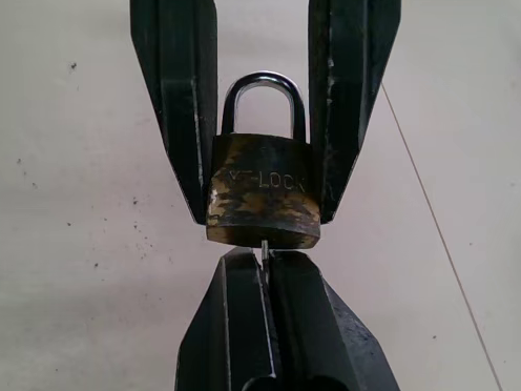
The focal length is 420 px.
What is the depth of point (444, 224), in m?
0.240
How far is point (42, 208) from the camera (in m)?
0.152
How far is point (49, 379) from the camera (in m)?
0.133
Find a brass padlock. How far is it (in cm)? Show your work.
Pixel: (263, 200)
Endpoints: (212, 160), (311, 160)
Size in pixels = 311 - 212 = 99 px
Actual size ≈ 2.1 cm
Depth = focal length × actual size / size in pixels = 420 × 2.1 / 99 = 8.9 cm
